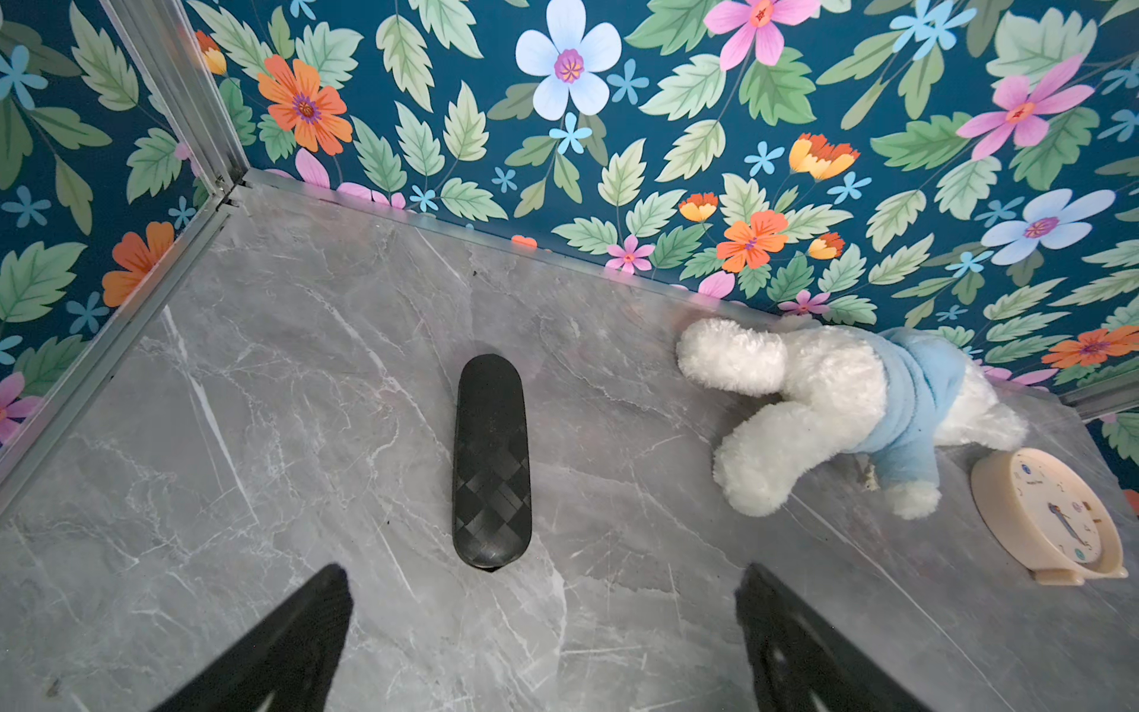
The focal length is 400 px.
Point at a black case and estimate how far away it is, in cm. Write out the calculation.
Location: (492, 463)
Endpoints: (452, 463), (529, 463)
Span in pixels = 529 − 452 = 77 px
Physical span ≈ 6.0 cm
Distance from the camera = focal length × physical span ÷ span in pixels = 400 × 6.0 ÷ 77 = 31.2 cm
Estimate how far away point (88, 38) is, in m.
0.300
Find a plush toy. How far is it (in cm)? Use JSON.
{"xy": [850, 400], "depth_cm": 35.2}
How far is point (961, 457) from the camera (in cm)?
48.0
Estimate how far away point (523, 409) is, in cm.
35.0
